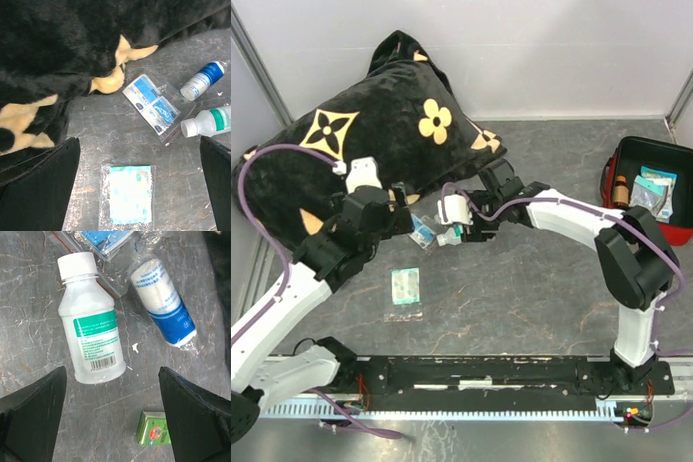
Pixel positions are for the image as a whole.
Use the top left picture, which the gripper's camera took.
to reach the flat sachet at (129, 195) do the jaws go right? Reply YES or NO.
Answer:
NO.
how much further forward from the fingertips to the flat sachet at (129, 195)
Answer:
34 millimeters.
